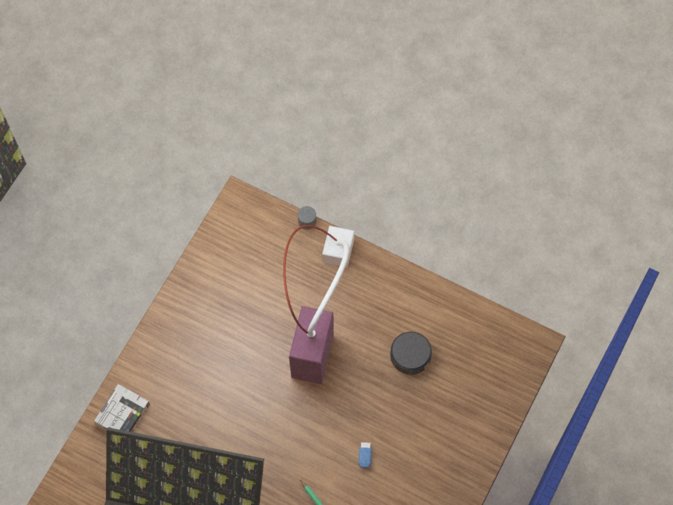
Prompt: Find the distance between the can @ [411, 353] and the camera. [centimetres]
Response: 289

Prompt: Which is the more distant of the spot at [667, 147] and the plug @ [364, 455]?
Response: spot at [667, 147]

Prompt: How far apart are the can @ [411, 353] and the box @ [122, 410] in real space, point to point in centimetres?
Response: 60

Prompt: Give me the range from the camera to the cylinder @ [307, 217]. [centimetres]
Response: 301

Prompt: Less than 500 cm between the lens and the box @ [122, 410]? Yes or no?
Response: Yes.

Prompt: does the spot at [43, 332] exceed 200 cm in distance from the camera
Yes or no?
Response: Yes.

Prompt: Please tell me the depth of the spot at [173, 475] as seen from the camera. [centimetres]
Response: 273

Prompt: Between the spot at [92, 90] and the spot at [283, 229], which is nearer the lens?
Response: spot at [283, 229]

